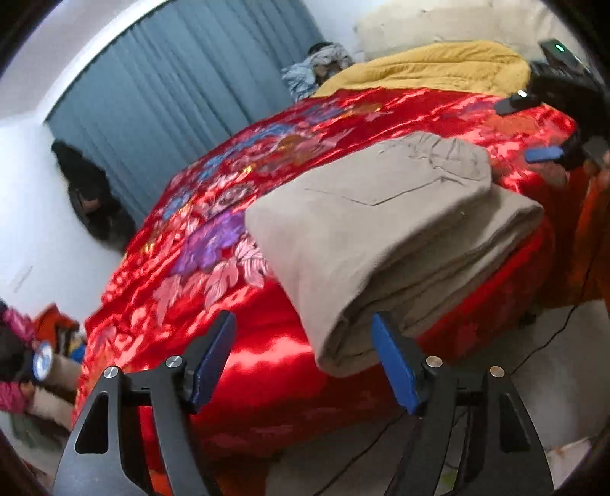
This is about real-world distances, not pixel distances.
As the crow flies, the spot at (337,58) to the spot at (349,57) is 12 centimeters.
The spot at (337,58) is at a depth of 173 centimeters.
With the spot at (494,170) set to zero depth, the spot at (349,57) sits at 152 centimeters.
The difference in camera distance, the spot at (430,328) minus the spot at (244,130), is -134 centimeters.
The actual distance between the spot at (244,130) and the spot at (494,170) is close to 163 centimeters.
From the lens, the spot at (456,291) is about 14 centimeters away.
